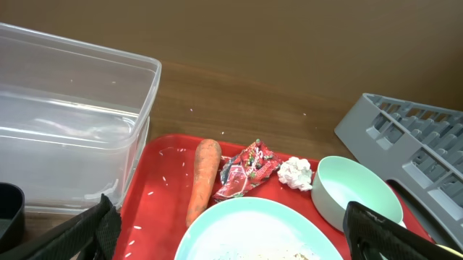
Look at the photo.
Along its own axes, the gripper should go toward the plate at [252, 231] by 2.4 cm to the right and 14.5 cm down.
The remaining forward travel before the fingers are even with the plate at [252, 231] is 11.6 cm.
